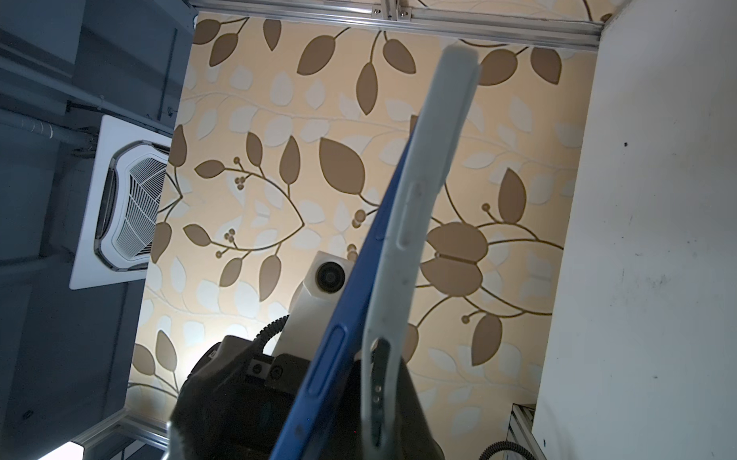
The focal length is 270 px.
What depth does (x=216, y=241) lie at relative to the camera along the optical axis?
0.690m

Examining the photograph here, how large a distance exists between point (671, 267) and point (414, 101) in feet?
1.665

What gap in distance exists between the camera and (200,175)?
2.300ft

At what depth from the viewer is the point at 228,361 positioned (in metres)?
0.136

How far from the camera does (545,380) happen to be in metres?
0.465

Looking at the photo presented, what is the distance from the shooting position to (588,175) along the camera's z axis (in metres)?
0.437

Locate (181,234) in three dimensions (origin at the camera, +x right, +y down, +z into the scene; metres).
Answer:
(-0.483, 0.010, 0.708)

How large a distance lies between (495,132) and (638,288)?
1.245ft

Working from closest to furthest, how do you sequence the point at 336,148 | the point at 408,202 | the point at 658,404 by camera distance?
the point at 408,202
the point at 658,404
the point at 336,148

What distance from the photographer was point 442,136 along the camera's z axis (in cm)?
6.2

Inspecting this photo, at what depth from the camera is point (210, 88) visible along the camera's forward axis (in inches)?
27.57

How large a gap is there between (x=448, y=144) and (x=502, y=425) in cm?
69.8

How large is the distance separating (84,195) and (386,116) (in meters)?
2.090

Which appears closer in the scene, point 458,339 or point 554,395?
point 554,395

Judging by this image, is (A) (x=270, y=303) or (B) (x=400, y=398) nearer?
(B) (x=400, y=398)

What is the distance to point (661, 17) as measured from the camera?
0.335 m

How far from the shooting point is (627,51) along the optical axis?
1.276ft

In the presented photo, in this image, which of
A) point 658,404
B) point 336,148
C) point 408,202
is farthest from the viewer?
point 336,148

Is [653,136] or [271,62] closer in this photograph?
[653,136]

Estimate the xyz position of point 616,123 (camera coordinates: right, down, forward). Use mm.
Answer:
(379, -153, 388)

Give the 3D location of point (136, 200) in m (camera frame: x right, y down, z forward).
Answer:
(-1.512, -0.186, 1.790)

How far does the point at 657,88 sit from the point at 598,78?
0.163m

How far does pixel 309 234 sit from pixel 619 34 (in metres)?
0.677
